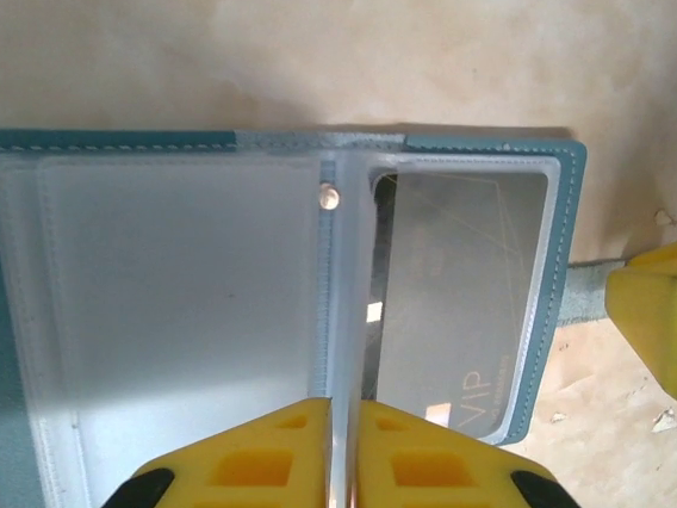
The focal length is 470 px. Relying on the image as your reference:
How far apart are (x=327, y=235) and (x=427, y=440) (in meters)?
0.061

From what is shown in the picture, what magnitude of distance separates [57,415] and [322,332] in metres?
0.068

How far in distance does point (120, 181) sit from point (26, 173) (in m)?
0.018

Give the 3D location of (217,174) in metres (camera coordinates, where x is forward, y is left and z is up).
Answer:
(0.107, 0.028, 0.018)

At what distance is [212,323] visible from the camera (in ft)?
0.382

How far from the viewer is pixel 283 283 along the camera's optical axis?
120 mm

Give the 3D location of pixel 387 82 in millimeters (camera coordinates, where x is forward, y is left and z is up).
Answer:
(115, -12, 42)

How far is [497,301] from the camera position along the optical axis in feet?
0.471

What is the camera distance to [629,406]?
0.190 meters

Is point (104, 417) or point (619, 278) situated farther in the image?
point (619, 278)

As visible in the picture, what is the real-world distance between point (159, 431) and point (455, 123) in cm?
11.2

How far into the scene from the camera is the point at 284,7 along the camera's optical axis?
0.335ft

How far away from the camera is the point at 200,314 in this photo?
0.115m

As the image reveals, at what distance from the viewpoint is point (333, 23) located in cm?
10.6

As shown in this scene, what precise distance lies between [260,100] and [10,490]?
0.113 metres

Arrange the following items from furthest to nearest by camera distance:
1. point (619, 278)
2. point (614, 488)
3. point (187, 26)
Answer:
point (614, 488) > point (619, 278) > point (187, 26)

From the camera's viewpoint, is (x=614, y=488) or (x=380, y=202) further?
(x=614, y=488)

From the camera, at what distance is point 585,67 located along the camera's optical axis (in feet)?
0.434

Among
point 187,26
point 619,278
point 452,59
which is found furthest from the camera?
point 619,278

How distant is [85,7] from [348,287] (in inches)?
3.35

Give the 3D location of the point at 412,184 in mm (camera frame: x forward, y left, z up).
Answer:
(123, -19, 18)

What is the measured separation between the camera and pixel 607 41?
132 mm

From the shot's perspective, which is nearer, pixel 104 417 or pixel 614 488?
pixel 104 417
